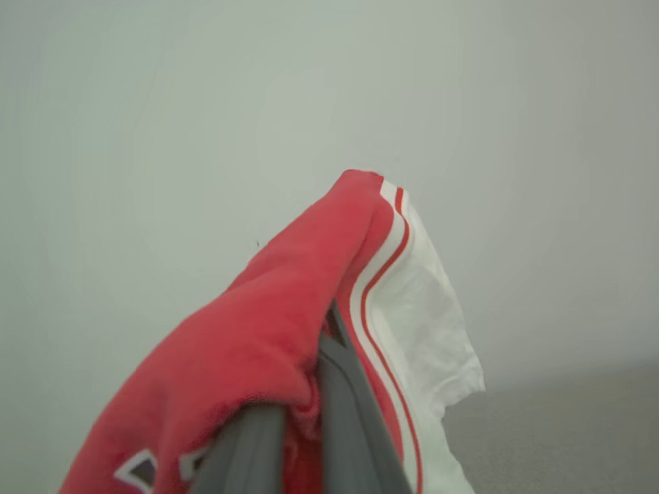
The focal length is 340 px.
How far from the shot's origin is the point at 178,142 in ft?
1.712

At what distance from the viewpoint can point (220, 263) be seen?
1.809ft

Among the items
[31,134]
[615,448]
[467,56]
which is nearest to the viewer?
[615,448]

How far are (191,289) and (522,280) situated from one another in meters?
0.603

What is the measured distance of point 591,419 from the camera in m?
0.430

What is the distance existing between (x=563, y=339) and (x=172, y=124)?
81.9 cm

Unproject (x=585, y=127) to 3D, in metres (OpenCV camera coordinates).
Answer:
(0.451, -0.212, 0.617)

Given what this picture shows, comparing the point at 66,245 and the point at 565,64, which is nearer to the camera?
the point at 66,245

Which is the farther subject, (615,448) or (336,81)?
(336,81)

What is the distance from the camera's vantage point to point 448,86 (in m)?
0.575

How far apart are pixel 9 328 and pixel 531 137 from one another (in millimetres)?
948

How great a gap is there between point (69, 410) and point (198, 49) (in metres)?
0.642

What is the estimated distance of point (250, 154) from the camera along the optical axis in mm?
541

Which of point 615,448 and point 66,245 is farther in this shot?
point 66,245

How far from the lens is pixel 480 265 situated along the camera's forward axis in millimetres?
622

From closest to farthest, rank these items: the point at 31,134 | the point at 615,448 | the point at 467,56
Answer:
1. the point at 615,448
2. the point at 31,134
3. the point at 467,56

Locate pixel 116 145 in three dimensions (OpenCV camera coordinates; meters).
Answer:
(-0.332, -0.158, 0.508)

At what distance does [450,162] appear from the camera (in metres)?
0.592

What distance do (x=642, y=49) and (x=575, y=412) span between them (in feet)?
2.081

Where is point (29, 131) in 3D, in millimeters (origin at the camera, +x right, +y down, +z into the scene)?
(-459, -178, 484)

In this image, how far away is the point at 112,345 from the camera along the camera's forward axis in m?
0.534

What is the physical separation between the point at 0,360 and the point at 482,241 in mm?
866

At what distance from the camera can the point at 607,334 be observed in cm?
68.2
